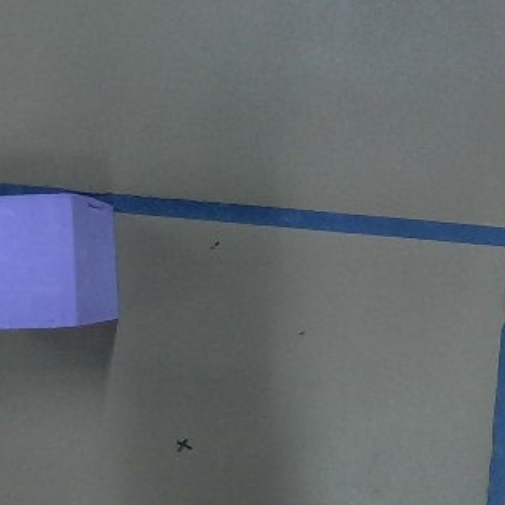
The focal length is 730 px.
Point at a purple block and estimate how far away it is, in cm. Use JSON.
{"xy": [29, 259], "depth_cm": 32.7}
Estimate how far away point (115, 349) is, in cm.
38.7
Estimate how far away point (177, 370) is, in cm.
38.7
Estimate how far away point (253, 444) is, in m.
0.387
